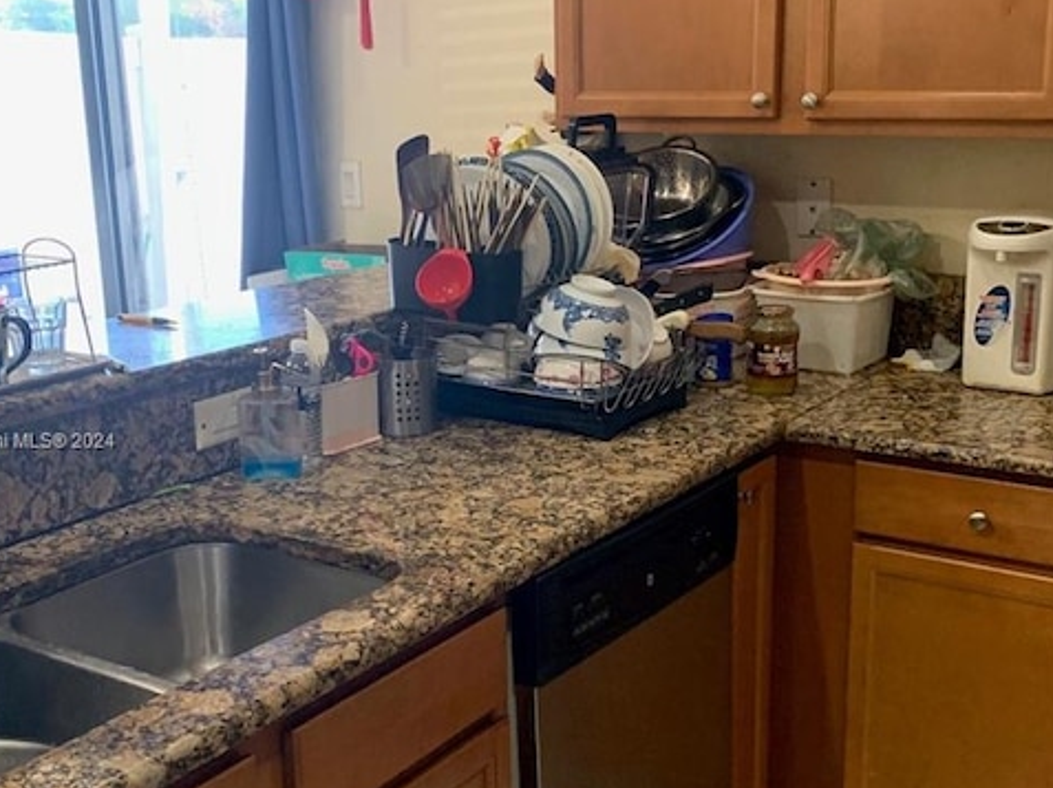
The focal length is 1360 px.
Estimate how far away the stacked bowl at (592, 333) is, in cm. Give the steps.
Edge pixels: (528, 335), (671, 336)
True size ≈ 23.7 cm
Size in pixels = √((671 - 528)² + (336 - 335)²) = 143 px
Depth = focal length · true size / size in pixels = 1360 · 23.7 / 143 = 225.4 cm
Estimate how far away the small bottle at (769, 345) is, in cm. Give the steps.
Edge pixels: (773, 305), (772, 394)
True size ≈ 16.4 cm
Size in pixels = √((773 - 772)² + (394 - 305)²) = 89 px
Depth = focal length · true size / size in pixels = 1360 · 16.4 / 89 = 250.6 cm
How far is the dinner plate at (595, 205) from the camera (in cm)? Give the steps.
Edge pixels: (558, 138), (592, 272)
True size ≈ 24.4 cm
Size in pixels = √((592 - 558)² + (272 - 138)²) = 138 px
Depth = focal length · true size / size in pixels = 1360 · 24.4 / 138 = 240.5 cm
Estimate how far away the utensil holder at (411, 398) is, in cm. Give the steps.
Edge pixels: (407, 356), (407, 440)
True size ≈ 14.3 cm
Size in pixels = 440 - 356 = 84 px
Depth = focal length · true size / size in pixels = 1360 · 14.3 / 84 = 231.5 cm
